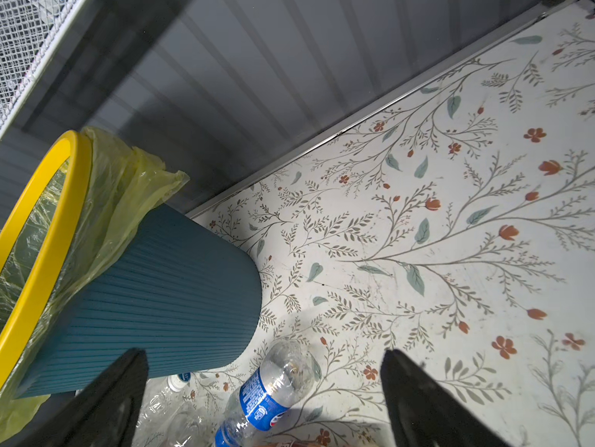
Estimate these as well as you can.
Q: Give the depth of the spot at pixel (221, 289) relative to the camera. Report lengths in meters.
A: 0.336 m
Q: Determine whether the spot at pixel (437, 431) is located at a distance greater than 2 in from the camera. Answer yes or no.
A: yes
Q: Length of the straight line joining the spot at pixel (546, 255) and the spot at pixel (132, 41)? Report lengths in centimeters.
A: 51.9 cm
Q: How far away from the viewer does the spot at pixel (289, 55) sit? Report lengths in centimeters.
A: 36.9 cm
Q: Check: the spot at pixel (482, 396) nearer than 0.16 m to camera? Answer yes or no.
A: no
